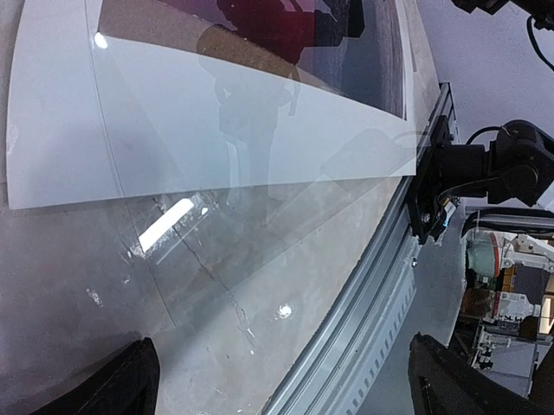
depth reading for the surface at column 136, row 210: 9.2 centimeters
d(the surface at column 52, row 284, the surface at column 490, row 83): 57.0 centimeters
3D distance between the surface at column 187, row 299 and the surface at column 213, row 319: 1.6 centimeters
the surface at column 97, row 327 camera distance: 8.2 centimeters
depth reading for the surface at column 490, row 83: 38.9 centimeters
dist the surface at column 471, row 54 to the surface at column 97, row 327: 55.0 centimeters
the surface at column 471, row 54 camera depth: 37.7 centimeters
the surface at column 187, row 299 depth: 10.8 centimeters
